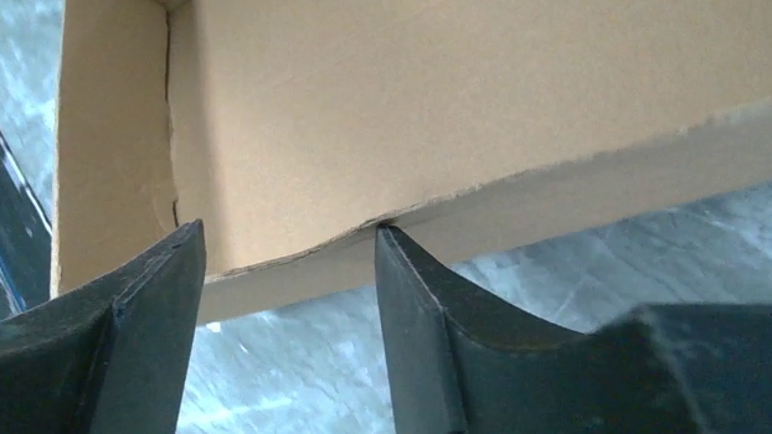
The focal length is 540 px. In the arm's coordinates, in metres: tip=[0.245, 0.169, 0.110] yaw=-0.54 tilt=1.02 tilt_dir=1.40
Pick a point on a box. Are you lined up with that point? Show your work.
Box: pixel (493, 61)
Spot straight below the gripper: (339, 231)
Error right in the image ≈ 0.038 m
Error up in the image ≈ 0.063 m
Image right, in the arm's axes = (cos(yaw), sin(yaw)) = (cos(-0.54), sin(-0.54)) = (0.858, -0.514)
Image up, in the arm's axes = (-sin(yaw), cos(yaw)) = (0.514, 0.858)
Move = error right × image right + error up × image up = 0.038 × (0.858, -0.514) + 0.063 × (0.514, 0.858) = (0.065, 0.035) m
Goal = tip + move = (0.245, 0.169) + (0.065, 0.035) = (0.310, 0.204) m
Length of the move = √(0.065² + 0.035²) = 0.074 m
Lined up (within 0.02 m)? 0.074 ≥ 0.02, so no
